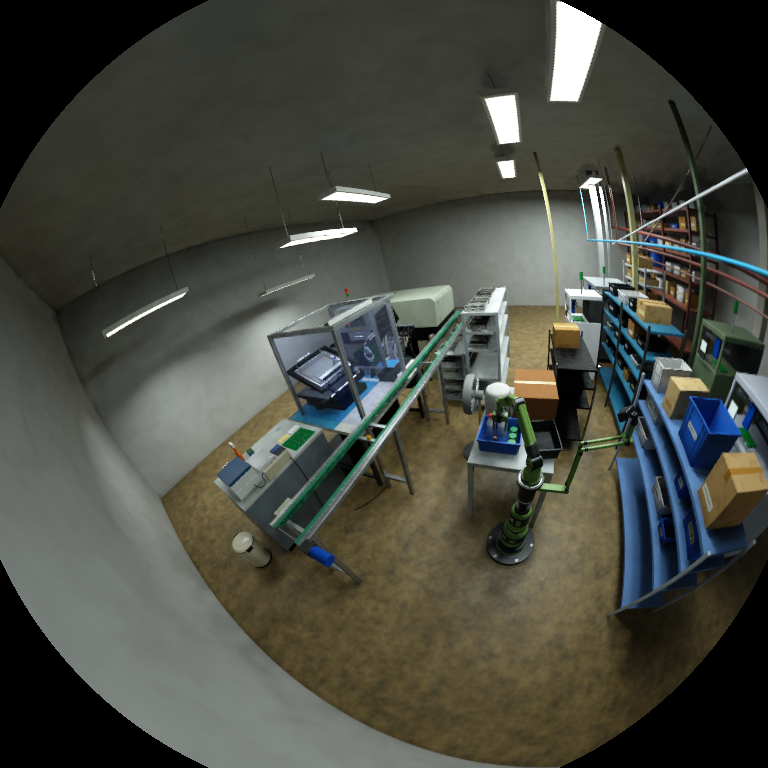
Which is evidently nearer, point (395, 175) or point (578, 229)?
point (395, 175)

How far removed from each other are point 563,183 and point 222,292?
8.156 meters

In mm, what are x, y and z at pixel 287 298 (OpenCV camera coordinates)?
(-2191, -1941, 5273)

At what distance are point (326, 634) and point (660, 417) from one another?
9.924 ft

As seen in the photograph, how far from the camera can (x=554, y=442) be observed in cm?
152.4

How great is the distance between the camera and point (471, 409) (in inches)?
87.31

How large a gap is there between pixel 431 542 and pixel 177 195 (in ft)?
13.620

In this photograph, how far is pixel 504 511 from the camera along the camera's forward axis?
1.948 m

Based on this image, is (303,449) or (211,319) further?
(211,319)

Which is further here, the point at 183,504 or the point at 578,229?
the point at 578,229

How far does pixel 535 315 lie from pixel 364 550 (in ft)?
22.411

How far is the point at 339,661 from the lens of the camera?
1.047 metres

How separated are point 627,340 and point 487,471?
231.7cm

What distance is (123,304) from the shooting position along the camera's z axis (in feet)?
7.641

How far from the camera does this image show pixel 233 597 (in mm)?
1550

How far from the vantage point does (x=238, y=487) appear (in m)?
1.683

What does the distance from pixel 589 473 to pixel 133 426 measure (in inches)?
243.20

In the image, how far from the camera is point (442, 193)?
17.069 ft

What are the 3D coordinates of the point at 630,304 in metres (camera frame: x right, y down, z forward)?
(2.684, -0.866, 1.740)

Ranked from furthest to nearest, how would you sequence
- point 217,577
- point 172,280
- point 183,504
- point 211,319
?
1. point 211,319
2. point 172,280
3. point 183,504
4. point 217,577

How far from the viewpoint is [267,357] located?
4982 mm

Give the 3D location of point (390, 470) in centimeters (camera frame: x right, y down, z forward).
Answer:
(7.4, 98.8, 279.1)

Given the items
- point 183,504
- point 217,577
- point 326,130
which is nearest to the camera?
point 326,130
